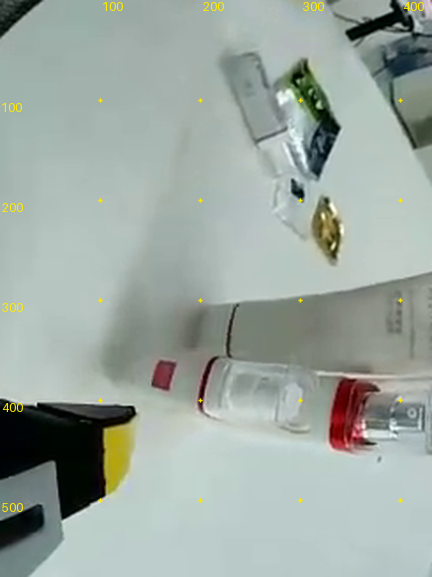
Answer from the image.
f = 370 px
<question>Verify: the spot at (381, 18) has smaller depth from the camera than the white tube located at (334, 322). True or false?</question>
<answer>False</answer>
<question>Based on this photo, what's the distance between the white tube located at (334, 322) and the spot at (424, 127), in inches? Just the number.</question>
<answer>157.6</answer>
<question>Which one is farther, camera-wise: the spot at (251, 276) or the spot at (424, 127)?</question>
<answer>spot at (424, 127)</answer>
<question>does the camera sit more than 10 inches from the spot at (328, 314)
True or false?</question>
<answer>False</answer>
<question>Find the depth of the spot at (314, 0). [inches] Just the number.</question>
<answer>18.7</answer>
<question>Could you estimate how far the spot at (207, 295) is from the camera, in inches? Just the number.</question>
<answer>11.2</answer>
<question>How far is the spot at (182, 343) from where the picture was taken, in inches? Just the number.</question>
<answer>10.4</answer>
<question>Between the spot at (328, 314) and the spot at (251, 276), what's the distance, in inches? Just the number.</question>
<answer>5.0</answer>
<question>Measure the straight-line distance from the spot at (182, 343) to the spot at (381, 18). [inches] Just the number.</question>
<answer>35.3</answer>
